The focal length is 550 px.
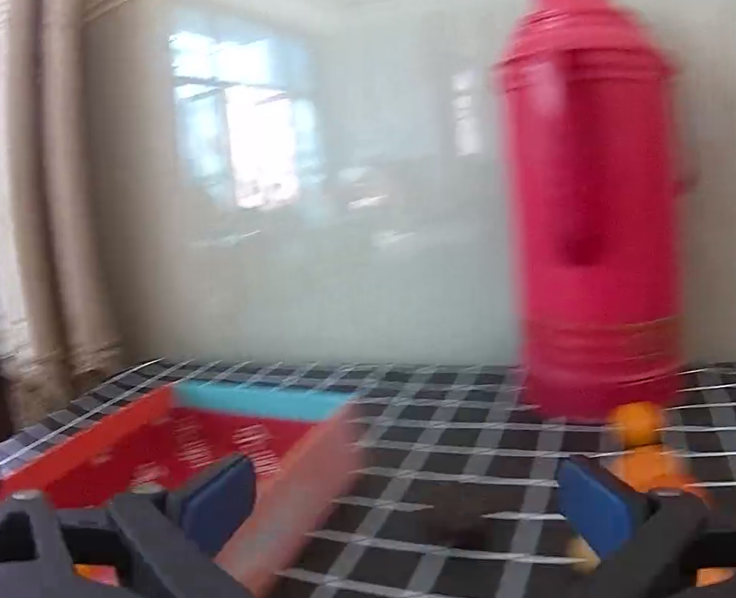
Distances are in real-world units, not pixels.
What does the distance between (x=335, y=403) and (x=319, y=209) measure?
0.301m

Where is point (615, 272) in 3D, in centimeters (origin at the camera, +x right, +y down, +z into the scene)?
(17.6, -2.1, 36.8)

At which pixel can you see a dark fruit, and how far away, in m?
(459, 513), 0.283 m

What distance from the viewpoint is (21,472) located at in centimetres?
28.5

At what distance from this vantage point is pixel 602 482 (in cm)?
10.7

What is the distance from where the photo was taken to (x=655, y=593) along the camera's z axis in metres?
0.058

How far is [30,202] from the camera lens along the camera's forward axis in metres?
0.628

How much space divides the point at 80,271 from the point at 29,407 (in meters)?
0.205

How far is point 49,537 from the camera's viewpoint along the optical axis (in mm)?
69

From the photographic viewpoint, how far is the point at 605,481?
108 millimetres

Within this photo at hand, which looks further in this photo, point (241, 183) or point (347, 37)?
point (241, 183)

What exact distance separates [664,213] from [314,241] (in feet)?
1.242

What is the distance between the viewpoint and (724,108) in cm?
42.4

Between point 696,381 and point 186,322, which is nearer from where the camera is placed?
point 696,381

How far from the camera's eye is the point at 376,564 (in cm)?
27.3

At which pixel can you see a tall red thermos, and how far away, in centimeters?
[594,212], 35.8 centimeters

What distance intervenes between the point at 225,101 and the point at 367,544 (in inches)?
21.25

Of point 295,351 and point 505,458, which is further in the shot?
point 295,351

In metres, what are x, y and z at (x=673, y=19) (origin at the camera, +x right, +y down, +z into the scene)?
(0.287, -0.275, 0.424)
